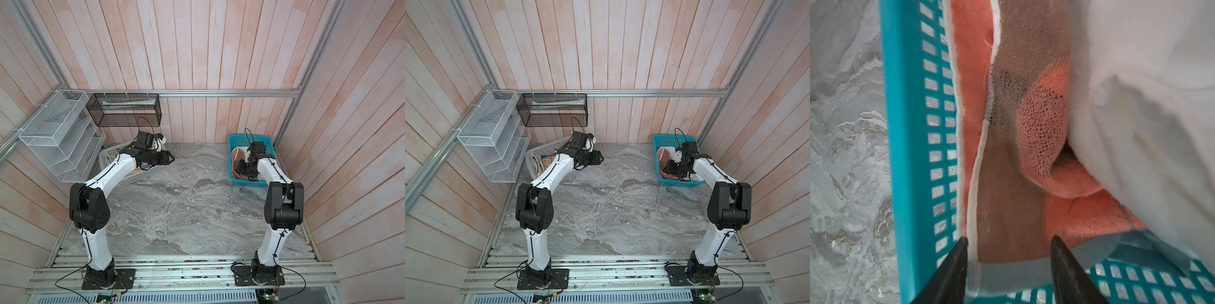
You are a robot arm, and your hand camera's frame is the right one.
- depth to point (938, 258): 105 mm
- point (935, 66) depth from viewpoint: 106 mm
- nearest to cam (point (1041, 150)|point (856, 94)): Point (1041, 150)
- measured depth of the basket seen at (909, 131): 91 mm
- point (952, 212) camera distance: 115 mm
